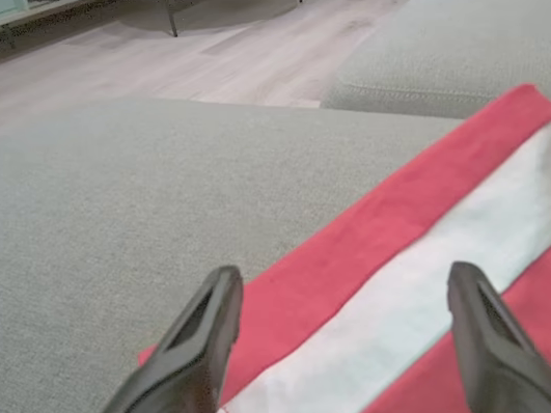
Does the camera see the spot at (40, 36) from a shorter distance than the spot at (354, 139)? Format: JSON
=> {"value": false}
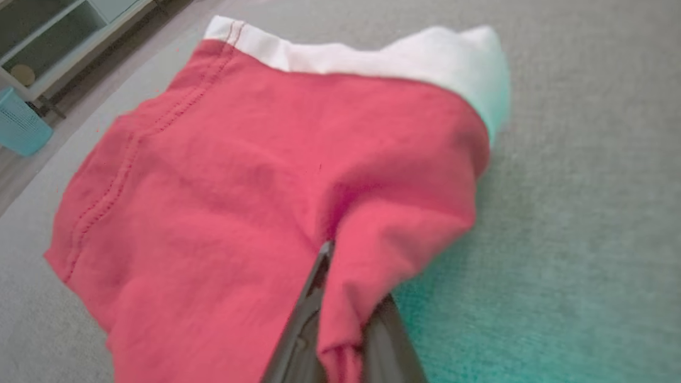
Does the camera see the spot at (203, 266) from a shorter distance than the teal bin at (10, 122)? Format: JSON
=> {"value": true}
